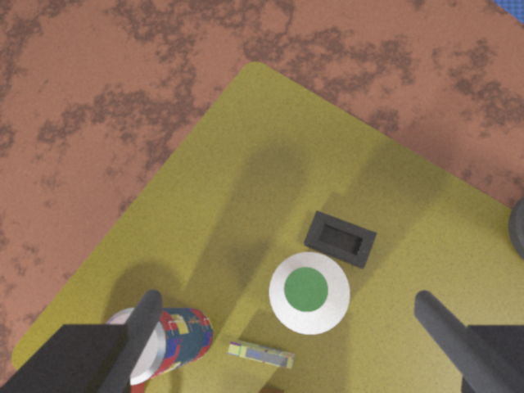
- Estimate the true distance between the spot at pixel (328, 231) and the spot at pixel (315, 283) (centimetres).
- 15.0 cm.
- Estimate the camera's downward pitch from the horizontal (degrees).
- 72°.
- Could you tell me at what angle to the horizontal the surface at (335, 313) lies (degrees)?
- 58°.
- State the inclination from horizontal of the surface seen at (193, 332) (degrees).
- 90°.
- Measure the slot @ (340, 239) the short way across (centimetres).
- 1.8 cm.
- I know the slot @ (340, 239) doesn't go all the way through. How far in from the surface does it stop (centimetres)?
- 1.2 cm.
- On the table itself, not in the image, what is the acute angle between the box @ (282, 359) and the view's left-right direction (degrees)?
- 12°.
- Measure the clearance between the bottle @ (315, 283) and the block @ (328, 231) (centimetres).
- 1.3 cm.
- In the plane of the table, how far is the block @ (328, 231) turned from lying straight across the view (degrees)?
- 23°.
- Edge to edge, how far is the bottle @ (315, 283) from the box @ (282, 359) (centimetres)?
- 2.8 cm.
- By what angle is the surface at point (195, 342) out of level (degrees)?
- 90°.
